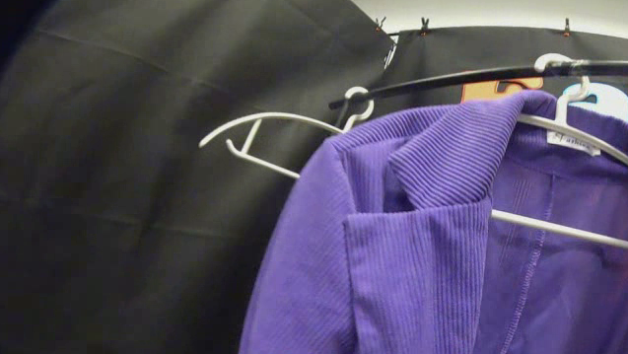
How far apart, point to point, are the spot at pixel (269, 59) and the spot at pixel (334, 56) (meters)? Reply in plain English.
Roughly 0.262 metres.

Quick one: the spot at pixel (334, 56) or the spot at pixel (269, 59), which is farther out from the camera? Reply in plain English.
The spot at pixel (334, 56) is further.

Work out how far the spot at pixel (383, 22) is from the camera's viewpoint. I need it in meters. Reply in plain English.
About 1.246 metres.

